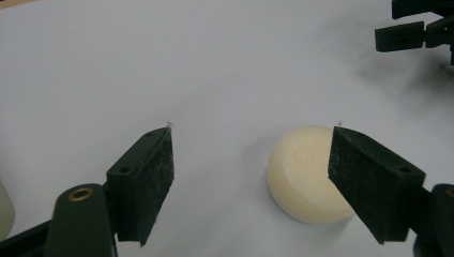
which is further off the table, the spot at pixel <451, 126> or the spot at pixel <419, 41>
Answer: the spot at pixel <419, 41>
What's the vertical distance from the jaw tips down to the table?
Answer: 7cm
